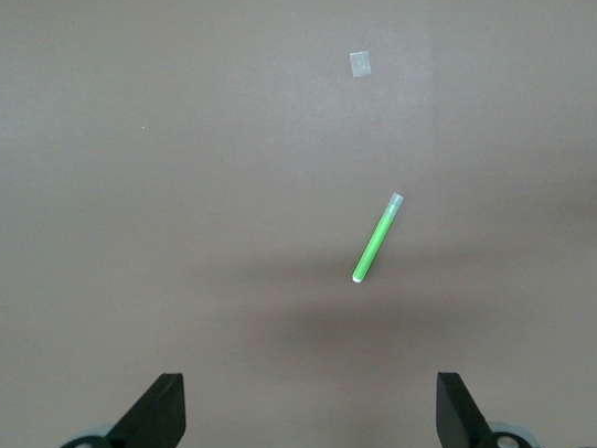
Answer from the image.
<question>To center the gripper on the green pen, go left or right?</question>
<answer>right</answer>
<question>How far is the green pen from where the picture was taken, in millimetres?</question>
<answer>569</answer>
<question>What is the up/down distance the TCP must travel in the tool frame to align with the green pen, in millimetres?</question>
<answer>up by 4</answer>
